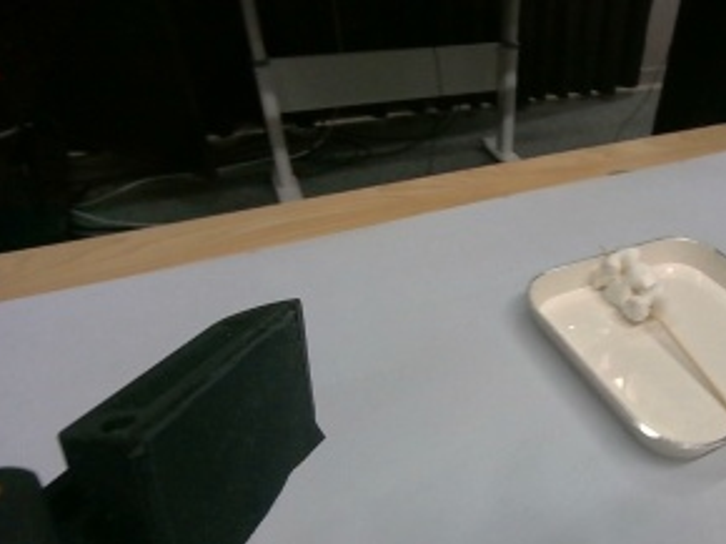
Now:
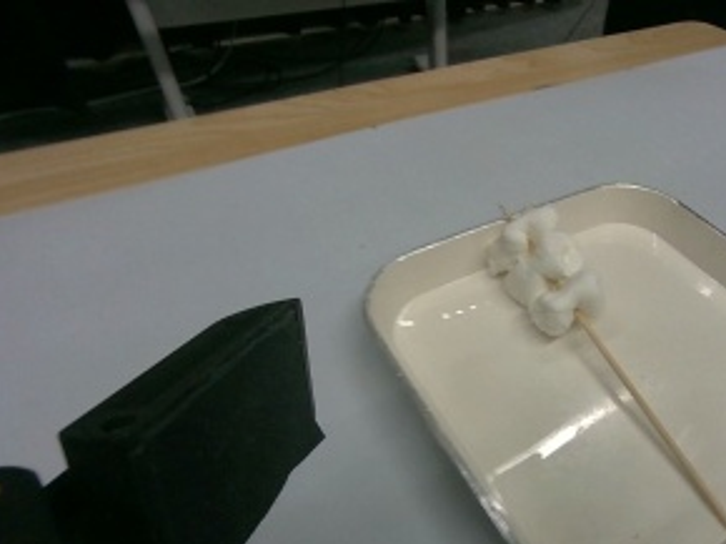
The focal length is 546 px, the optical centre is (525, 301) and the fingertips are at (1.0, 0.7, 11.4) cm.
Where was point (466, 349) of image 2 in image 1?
[584, 327]
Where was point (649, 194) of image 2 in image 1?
[697, 245]
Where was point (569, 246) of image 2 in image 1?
[647, 271]
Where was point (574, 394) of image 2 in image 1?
[650, 355]
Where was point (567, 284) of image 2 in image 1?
[644, 293]
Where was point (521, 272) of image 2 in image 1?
[617, 285]
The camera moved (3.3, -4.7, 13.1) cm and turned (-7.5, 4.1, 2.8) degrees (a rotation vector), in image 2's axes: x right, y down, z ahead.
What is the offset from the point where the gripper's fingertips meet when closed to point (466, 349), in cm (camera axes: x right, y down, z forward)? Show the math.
Same point in image 1: (584, 327)
Lens distortion: small
Corrected for the turn = (584, 327) rotated by (7.5, -4.1, -2.8) degrees = (544, 253)
Disparity in y = 253 - 349 = -96 px
Pixels from centre = 253 - 301 = -48 px
Depth = (focal length · move down - pixels from centre · move ahead) / disparity = (546 · (-4.7) - (-48) · 13.1) / (-96) = (-2566.2 - (-628.8)) / (-96) = -1937.4 / (-96) = 20.2 cm
Right of the camera = (x - centre x) · depth / focal length = (466 - 525) · 20.2 / 546 = -2.2 cm
Down from the camera = (y - centre y) · depth / focal length = (349 - 301) · 20.2 / 546 = 1.8 cm
From the fingertips = (right, down, depth) - fingertips = (-2.2, 1.8, 20.2) - (1.0, 0.7, 11.4) = (-3.2, 1.1, 8.8) cm
Between the fingers? no
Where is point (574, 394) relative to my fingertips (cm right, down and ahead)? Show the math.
Same point in image 1: (650, 355)
Lens distortion: small
Corrected for the turn = (650, 355) rotated by (7.5, -4.1, -2.8) degrees = (610, 278)
Disparity in y = 278 - 394 = -116 px
Pixels from centre = 278 - 301 = -23 px
Depth = (focal length · move down - pixels from centre · move ahead) / disparity = (546 · (-4.7) - (-23) · 13.1) / (-116) = (-2566.2 - (-301.3)) / (-116) = -2264.9 / (-116) = 19.5 cm
Right of the camera = (x - centre x) · depth / focal length = (574 - 525) · 19.5 / 546 = 1.8 cm
Down from the camera = (y - centre y) · depth / focal length = (394 - 301) · 19.5 / 546 = 3.3 cm
From the fingertips = (right, down, depth) - fingertips = (1.8, 3.3, 19.5) - (1.0, 0.7, 11.4) = (0.8, 2.6, 8.1) cm
Between the fingers? no
